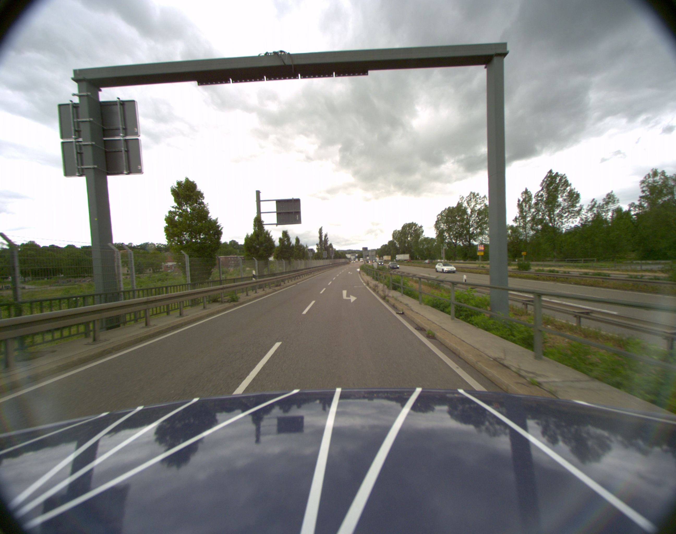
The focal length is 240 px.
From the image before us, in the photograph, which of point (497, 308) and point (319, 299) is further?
point (319, 299)

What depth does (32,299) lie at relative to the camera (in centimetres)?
473

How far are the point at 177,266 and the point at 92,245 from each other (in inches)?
155

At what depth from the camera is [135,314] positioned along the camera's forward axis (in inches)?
233

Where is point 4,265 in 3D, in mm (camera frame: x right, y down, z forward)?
(-6188, -75, 4391)

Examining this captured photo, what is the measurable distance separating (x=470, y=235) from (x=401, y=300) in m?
79.1

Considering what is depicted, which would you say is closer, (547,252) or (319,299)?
(319,299)

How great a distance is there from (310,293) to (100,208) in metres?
10.2

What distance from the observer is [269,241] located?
62.8 feet

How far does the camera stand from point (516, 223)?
5897cm

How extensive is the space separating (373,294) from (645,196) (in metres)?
53.3

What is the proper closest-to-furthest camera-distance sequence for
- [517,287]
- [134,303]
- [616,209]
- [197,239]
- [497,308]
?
[497,308] → [134,303] → [197,239] → [517,287] → [616,209]

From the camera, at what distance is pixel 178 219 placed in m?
10.6

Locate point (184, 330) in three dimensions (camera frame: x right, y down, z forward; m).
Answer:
(-4.51, 1.77, 6.91)

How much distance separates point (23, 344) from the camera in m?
3.84

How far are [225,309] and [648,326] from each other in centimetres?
1616

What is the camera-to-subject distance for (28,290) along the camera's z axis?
467cm

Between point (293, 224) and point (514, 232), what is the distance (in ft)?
195

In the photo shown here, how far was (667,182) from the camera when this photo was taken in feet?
111

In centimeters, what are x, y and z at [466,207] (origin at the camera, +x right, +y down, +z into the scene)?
(4098, -1994, 7657)

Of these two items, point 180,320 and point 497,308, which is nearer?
point 497,308

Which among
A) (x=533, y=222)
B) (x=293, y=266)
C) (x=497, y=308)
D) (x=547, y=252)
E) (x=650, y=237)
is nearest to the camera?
(x=497, y=308)

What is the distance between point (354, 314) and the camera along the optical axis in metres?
8.67
